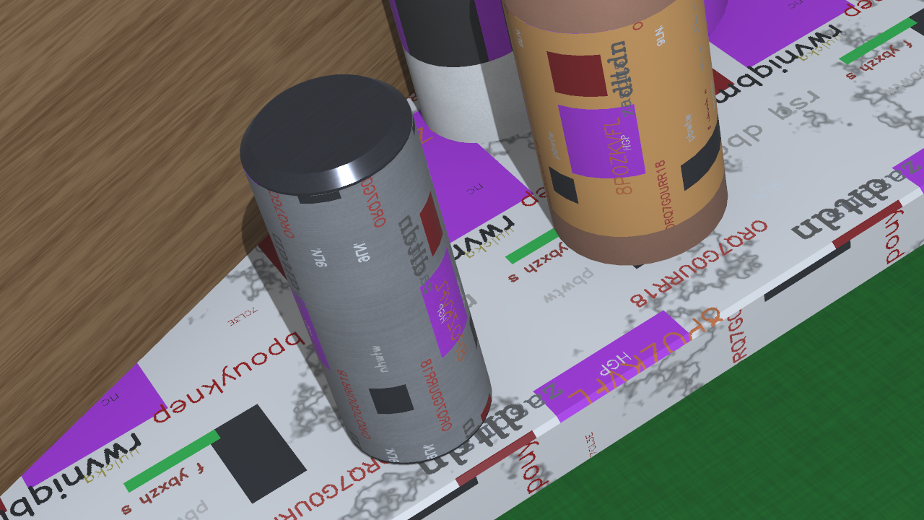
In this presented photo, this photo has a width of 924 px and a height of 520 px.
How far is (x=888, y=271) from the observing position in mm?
1439

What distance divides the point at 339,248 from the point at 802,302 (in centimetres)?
20.0

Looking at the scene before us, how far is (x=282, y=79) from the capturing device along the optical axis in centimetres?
64.6

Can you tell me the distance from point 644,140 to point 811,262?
0.080 meters

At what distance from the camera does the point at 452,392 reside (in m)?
0.548

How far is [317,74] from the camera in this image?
661 mm

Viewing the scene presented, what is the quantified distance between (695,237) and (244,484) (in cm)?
18.7

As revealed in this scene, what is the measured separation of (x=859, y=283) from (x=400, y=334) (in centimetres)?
19.7

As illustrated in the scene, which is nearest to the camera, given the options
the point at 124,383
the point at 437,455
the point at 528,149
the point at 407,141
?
the point at 407,141

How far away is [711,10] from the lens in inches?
27.06

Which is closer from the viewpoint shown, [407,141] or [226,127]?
[407,141]

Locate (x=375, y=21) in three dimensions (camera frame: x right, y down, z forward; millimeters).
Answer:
(-35, -98, 679)

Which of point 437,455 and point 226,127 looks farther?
point 226,127

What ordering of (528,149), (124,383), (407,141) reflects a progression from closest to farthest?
(407,141) < (124,383) < (528,149)

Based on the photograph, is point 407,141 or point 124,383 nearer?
point 407,141

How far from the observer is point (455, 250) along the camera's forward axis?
2.097 ft

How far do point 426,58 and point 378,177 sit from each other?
18.7cm

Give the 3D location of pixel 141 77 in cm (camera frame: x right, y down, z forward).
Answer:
(-11.3, -6.4, 58.7)

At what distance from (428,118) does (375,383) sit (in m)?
0.184

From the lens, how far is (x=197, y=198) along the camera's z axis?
62.9 centimetres

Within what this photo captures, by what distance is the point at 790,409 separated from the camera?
1353mm

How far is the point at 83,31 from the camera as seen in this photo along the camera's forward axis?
559 mm

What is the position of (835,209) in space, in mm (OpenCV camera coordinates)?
(138, -19, 613)
